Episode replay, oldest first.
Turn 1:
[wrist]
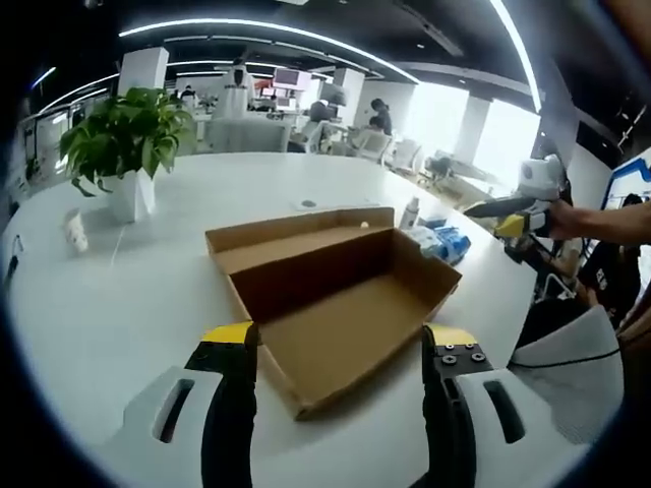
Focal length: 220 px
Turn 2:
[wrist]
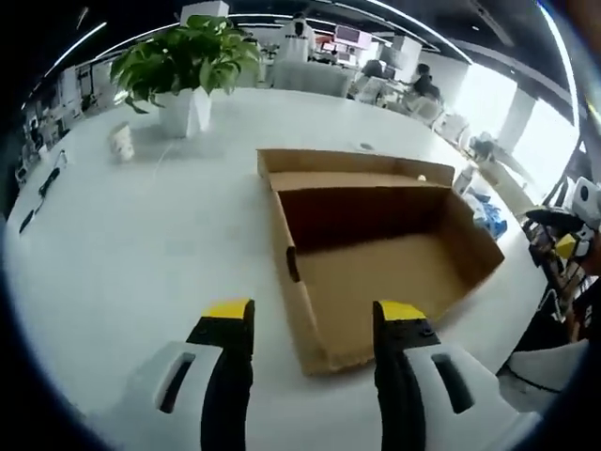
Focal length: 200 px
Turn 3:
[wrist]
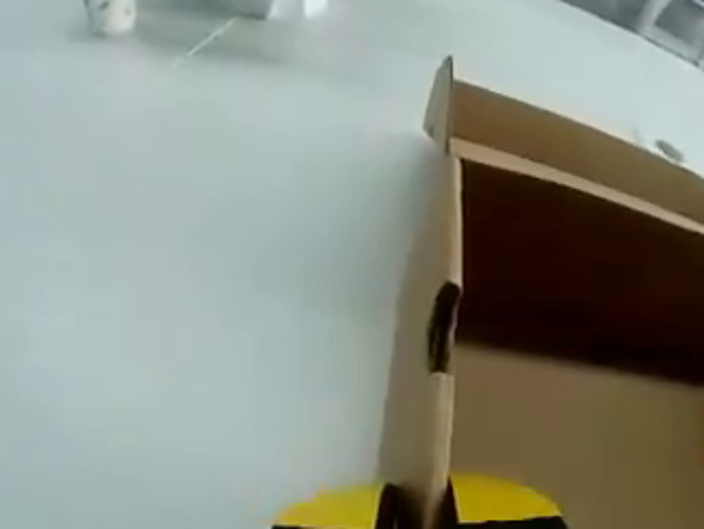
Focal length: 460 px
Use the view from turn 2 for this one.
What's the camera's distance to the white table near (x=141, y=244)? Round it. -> 20 cm
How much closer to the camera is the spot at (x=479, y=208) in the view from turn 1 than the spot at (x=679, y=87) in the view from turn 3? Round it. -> 31 cm
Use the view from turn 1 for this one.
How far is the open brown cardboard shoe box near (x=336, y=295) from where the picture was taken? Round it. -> 33 cm
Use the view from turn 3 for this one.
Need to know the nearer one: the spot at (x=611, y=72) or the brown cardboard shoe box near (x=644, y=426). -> The brown cardboard shoe box near (x=644, y=426)
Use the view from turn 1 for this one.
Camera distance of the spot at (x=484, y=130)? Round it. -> 347 cm
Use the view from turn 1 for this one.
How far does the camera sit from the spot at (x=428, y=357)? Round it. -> 8 cm
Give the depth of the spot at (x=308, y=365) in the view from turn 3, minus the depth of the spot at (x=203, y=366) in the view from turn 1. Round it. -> 14 cm
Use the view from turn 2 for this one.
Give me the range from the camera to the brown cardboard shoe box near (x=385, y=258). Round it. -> 25 cm
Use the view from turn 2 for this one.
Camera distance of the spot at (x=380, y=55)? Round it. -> 257 cm
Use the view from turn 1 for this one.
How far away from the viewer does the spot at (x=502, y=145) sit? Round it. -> 321 cm
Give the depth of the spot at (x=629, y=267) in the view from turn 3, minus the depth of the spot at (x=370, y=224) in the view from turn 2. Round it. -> -8 cm
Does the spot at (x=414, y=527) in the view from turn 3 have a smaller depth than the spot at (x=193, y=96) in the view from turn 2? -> Yes
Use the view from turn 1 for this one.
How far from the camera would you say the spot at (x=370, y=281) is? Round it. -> 37 cm
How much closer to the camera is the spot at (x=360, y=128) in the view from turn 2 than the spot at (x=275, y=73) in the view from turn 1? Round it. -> 190 cm
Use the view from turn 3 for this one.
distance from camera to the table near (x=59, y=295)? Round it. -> 20 cm
